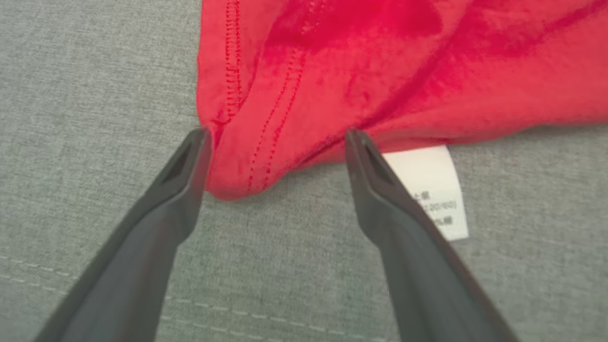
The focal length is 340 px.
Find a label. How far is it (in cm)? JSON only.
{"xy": [433, 188], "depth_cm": 10.9}
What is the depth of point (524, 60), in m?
0.12
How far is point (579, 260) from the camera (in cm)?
10.1
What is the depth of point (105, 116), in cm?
12.9
